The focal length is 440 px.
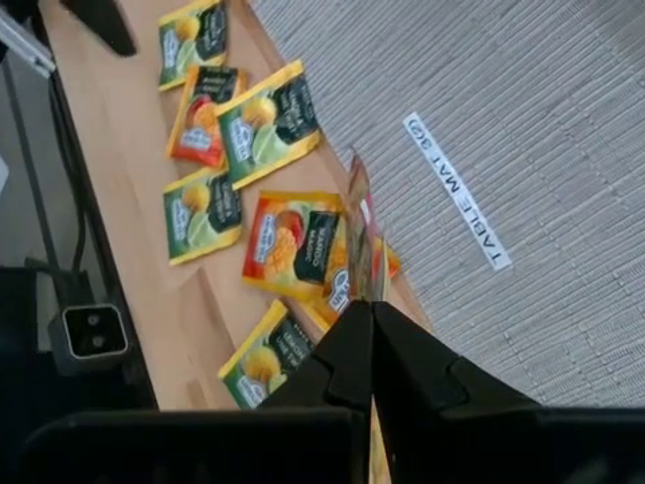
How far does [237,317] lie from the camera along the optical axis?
311 mm

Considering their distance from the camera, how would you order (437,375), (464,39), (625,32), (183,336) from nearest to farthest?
(437,375) → (625,32) → (464,39) → (183,336)

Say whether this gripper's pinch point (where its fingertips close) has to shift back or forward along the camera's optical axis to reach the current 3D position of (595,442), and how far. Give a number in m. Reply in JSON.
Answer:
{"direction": "back", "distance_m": 0.074}

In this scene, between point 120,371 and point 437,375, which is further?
point 120,371

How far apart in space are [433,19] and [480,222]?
12.2cm

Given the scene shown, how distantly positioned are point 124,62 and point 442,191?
341 mm

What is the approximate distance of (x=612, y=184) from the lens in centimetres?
19.4

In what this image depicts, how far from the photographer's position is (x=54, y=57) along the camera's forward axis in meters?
0.496

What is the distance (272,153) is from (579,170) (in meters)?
0.188

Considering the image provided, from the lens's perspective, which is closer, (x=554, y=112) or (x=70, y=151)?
(x=554, y=112)

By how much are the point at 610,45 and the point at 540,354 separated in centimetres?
14.8

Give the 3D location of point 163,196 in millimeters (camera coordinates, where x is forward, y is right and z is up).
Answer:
(366, -132, 37)

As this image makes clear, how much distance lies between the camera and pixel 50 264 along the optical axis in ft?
7.375

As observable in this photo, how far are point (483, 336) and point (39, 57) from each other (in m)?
0.541

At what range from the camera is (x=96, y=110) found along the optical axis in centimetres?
43.6

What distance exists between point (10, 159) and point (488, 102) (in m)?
3.090

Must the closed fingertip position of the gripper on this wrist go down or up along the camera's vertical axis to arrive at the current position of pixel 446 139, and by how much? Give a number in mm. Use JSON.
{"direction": "up", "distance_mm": 75}

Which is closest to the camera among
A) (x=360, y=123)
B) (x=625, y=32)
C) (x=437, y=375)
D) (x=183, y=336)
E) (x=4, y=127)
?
(x=437, y=375)

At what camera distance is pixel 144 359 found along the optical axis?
0.363 meters

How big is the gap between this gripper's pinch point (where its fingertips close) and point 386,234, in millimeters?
147

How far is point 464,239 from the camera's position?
0.228 metres

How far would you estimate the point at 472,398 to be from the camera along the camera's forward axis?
0.060 meters

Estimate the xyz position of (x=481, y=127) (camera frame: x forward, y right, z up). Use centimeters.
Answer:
(22.8, 8.4, 6.1)

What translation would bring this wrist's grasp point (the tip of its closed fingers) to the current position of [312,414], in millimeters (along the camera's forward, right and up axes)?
(-74, -14, 5)

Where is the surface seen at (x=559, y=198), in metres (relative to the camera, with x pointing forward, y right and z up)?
(0.205, 0.113, 0.021)

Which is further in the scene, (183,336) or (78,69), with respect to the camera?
(78,69)

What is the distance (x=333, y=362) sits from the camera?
0.072 meters
